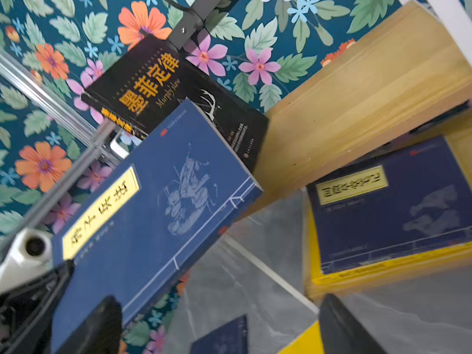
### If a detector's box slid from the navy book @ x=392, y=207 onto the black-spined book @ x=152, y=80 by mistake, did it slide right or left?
left

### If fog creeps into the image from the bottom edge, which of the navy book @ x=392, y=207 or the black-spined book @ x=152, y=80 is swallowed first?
the navy book

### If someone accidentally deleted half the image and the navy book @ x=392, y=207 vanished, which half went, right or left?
right

